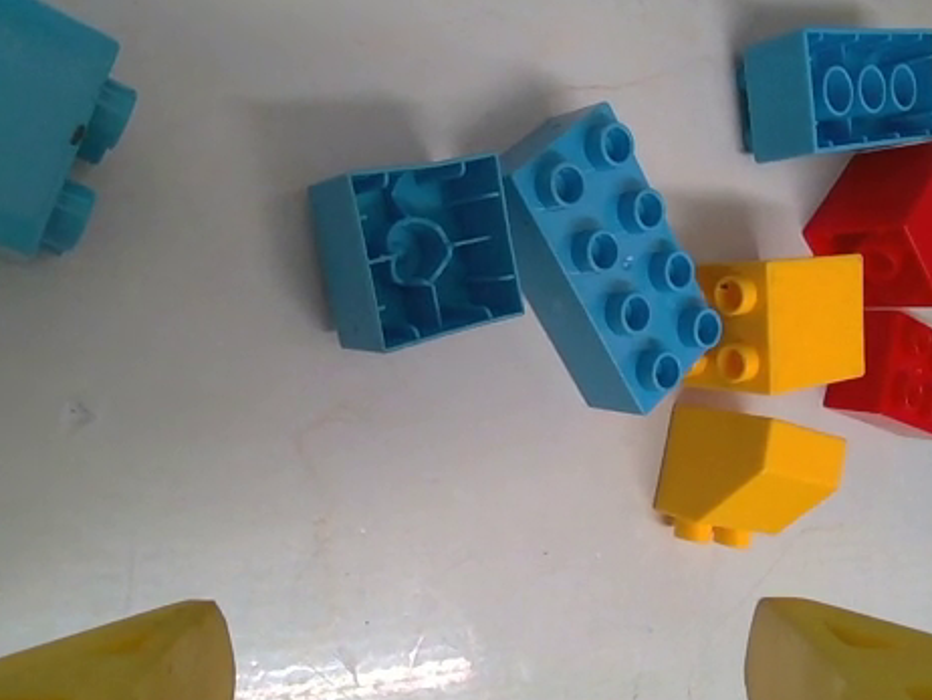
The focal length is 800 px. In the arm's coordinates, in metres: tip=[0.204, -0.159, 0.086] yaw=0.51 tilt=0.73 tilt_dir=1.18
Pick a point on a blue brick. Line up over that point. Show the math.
Blue brick: pixel (822, 89)
Where the gripper would land: (274, 521)
Gap right in the image ≈ 0.139 m
Gap up in the image ≈ 0.097 m
Image right, in the arm's axes = (cos(yaw), sin(yaw)) = (cos(0.51), sin(0.51)) = (0.873, 0.488)
Image up, in the arm's axes = (-sin(yaw), cos(yaw)) = (-0.488, 0.873)
Move = gap right · image right + gap up · image up = 0.139 · (0.873, 0.488) + 0.097 · (-0.488, 0.873) = (0.074, 0.153) m
New position = tip + move = (0.204, -0.159) + (0.074, 0.153) = (0.278, -0.006) m
Distance to move = √(0.074² + 0.153²) = 0.170 m
Lined up to begin with (within 0.02 m)? 0.170 ≥ 0.02, so no
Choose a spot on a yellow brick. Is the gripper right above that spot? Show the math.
Yellow brick: pixel (789, 311)
Where the gripper would land: (274, 521)
Gap right in the image ≈ 0.113 m
Gap up in the image ≈ 0.039 m
Image right, in the arm's axes = (cos(yaw), sin(yaw)) = (cos(0.51), sin(0.51)) = (0.873, 0.488)
Image up, in the arm's axes = (-sin(yaw), cos(yaw)) = (-0.488, 0.873)
Move = gap right · image right + gap up · image up = 0.113 · (0.873, 0.488) + 0.039 · (-0.488, 0.873) = (0.080, 0.089) m
New position = tip + move = (0.204, -0.159) + (0.080, 0.089) = (0.284, -0.070) m
Distance to move = √(0.080² + 0.089²) = 0.120 m
Lined up (within 0.02 m)? 0.120 ≥ 0.02, so no
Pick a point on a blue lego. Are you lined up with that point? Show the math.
Blue lego: pixel (15, 99)
Where the gripper would land: (274, 521)
Gap right in the image ≈ -0.044 m
Gap up in the image ≈ 0.066 m
Image right, in the arm's axes = (cos(yaw), sin(yaw)) = (cos(0.51), sin(0.51)) = (0.873, 0.488)
Image up, in the arm's axes = (-sin(yaw), cos(yaw)) = (-0.488, 0.873)
Move = gap right · image right + gap up · image up = -0.044 · (0.873, 0.488) + 0.066 · (-0.488, 0.873) = (-0.071, 0.036) m
New position = tip + move = (0.204, -0.159) + (-0.071, 0.036) = (0.133, -0.123) m
Distance to move = √((-0.071)² + 0.036²) = 0.080 m
Lined up (within 0.02 m)? 0.080 ≥ 0.02, so no
